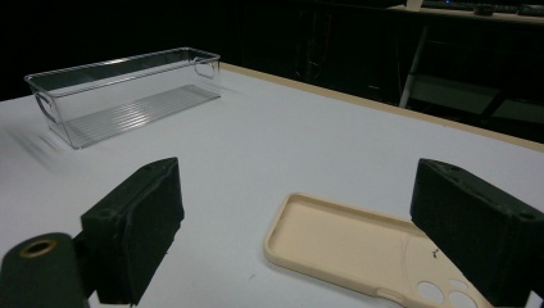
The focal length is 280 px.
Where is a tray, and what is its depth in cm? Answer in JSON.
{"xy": [100, 99], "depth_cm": 35.5}
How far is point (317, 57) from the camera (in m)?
2.07
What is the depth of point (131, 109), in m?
0.39
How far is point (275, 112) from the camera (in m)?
0.47
